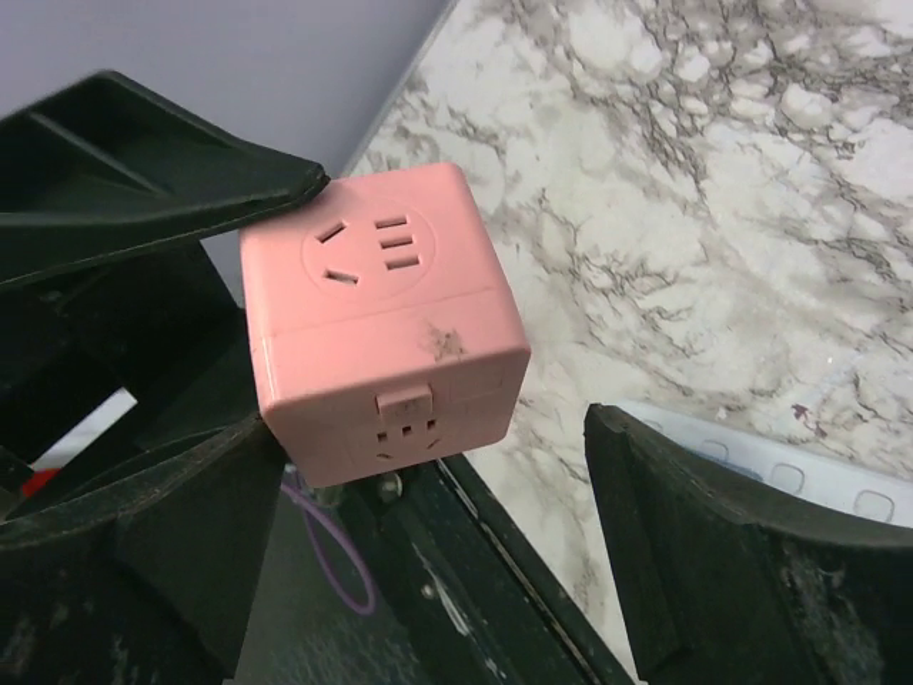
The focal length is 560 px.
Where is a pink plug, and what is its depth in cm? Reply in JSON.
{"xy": [391, 348], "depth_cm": 11.4}
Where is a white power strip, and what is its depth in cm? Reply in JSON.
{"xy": [832, 484], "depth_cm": 30.7}
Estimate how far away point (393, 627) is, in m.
0.51
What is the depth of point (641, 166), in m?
0.44
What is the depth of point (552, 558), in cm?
43.2
